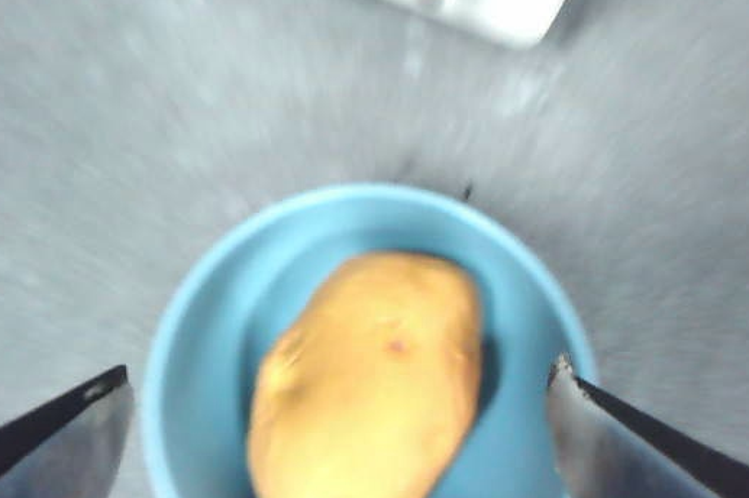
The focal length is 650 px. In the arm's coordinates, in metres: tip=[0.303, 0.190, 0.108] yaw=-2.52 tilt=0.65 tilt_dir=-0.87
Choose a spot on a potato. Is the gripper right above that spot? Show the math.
Potato: at (368, 385)
Going straight down, the gripper lands at: (348, 397)
Offset right in the picture: about 0.006 m
Offset up in the picture: about 0.003 m
Picture right, in the arm's axes = (cos(yaw), sin(yaw)) = (cos(-2.52), sin(-2.52)) = (-0.813, -0.582)
Picture up, in the arm's axes = (-sin(yaw), cos(yaw)) = (0.582, -0.813)
Move = offset right * picture right + offset up * picture up = 0.006 * (-0.813, -0.582) + 0.003 * (0.582, -0.813) = (-0.003, -0.006) m
Target = tip + move = (0.303, 0.190) + (-0.003, -0.006) = (0.300, 0.184) m
Distance to move = sqrt((-0.003)^2 + (-0.006)^2) = 0.007 m
Lined up (within 0.02 m)? 0.007 < 0.02, so yes
